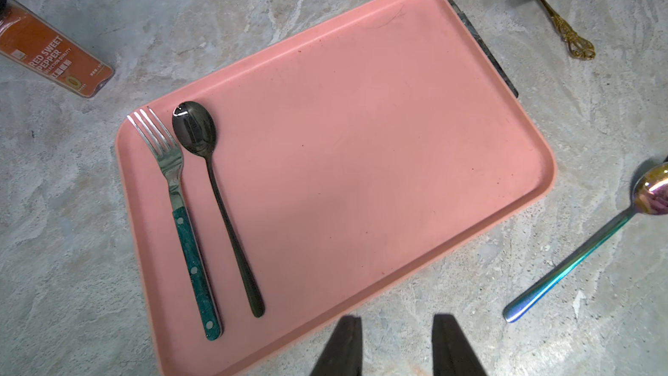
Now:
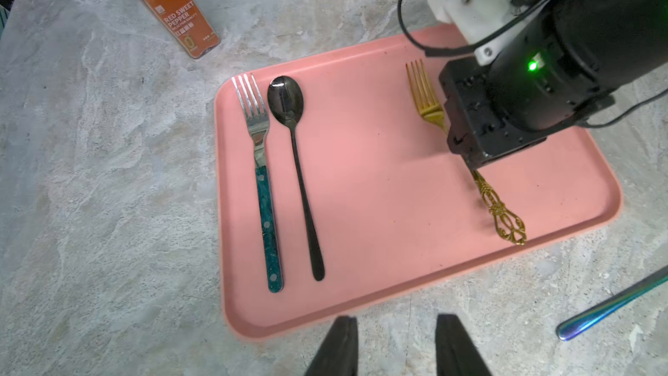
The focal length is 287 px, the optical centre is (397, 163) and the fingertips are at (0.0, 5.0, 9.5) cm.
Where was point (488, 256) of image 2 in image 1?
[431, 253]
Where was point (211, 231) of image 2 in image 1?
[138, 288]
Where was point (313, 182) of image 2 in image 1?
[239, 212]
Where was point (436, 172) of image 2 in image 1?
[369, 176]
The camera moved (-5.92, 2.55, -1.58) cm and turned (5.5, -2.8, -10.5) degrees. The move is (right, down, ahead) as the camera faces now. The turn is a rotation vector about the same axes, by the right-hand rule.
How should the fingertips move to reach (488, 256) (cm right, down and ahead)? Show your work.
Same point in image 1: (431, 253)
Lens distortion: small
With the camera's turn undone = (431, 253) rotated by (-5.5, 2.8, 10.5) degrees = (426, 291)
Parallax in x = 426 - 488 = -62 px
Pixels from centre = 426 - 397 = 29 px
Depth = (focal length * move right - pixels from centre * move ahead) / parallax = (287 * (-5.92) - 29 * (-1.58)) / (-62) = (-1699.04 - (-45.82)) / (-62) = -1653.22 / (-62) = 26.7 cm
Right of the camera: about 8.5 cm
Down from the camera: about 8.1 cm
Offset = (right, down, depth) - fingertips = (8.5, 8.1, 26.7) - (0.0, 5.0, 9.5) = (8.5, 3.1, 17.2) cm
Between the fingers? no
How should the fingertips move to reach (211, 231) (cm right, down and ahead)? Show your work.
Same point in image 1: (138, 288)
Lens distortion: small
With the camera's turn undone = (138, 288) rotated by (-5.5, 2.8, 10.5) degrees = (133, 267)
Parallax in x = 133 - 211 = -78 px
Pixels from centre = 133 - 397 = -264 px
Depth = (focal length * move right - pixels from centre * move ahead) / parallax = (287 * (-5.92) - (-264) * (-1.58)) / (-78) = (-1699.04 - 417.12) / (-78) = -2116.16 / (-78) = 27.1 cm
Right of the camera: about -17.6 cm
Down from the camera: about 6.0 cm
Offset = (right, down, depth) - fingertips = (-17.6, 6.0, 27.1) - (0.0, 5.0, 9.5) = (-17.6, 1.0, 17.6) cm
Between the fingers? no
